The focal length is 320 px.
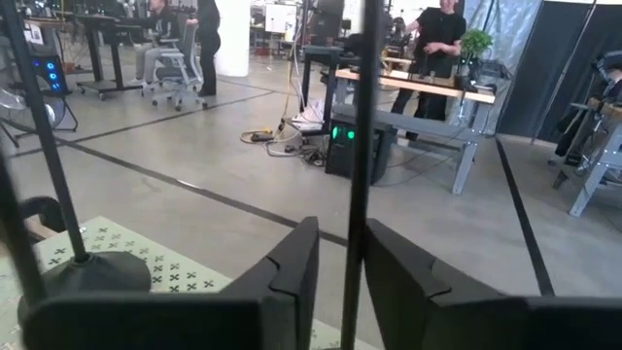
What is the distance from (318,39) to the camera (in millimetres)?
2940

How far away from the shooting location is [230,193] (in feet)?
7.022

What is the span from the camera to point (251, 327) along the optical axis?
34 mm

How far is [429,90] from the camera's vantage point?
2.138 m

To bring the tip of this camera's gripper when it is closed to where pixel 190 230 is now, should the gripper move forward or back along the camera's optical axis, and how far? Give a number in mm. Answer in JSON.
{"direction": "forward", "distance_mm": 1632}

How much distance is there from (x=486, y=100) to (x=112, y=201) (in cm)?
241.7

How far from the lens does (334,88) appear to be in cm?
293.3

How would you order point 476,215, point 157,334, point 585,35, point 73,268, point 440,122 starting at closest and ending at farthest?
point 157,334 → point 73,268 → point 476,215 → point 440,122 → point 585,35

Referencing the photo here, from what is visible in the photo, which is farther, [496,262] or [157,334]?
[496,262]

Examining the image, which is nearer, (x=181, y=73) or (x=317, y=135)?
(x=317, y=135)

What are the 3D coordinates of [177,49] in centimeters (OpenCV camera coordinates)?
(-161.8, -154.3, 381.4)

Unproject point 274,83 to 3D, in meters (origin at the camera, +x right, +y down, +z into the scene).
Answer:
(-0.602, -1.546, 5.244)

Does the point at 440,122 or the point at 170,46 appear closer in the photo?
the point at 440,122

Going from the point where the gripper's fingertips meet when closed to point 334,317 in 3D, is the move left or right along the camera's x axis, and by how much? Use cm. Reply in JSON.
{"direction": "right", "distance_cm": 8.8}

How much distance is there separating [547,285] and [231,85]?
4702 millimetres

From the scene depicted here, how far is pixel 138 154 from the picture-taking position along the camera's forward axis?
2.549 metres

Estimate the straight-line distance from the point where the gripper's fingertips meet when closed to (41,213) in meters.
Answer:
0.529

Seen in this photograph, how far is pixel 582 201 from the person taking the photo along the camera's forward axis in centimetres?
233.1

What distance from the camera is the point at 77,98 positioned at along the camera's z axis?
3.746 meters

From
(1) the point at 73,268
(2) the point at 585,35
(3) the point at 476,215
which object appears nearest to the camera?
(1) the point at 73,268

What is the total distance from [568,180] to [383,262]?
3754 mm

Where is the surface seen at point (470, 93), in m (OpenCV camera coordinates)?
(1.040, -0.537, 2.046)

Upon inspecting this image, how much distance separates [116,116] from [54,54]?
40.87 inches

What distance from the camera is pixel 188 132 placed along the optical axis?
3.078m

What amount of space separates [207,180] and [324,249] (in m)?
1.064

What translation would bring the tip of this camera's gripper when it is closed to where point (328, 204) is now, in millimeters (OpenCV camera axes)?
(112, 172, 2039)

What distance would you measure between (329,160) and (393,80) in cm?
75.8
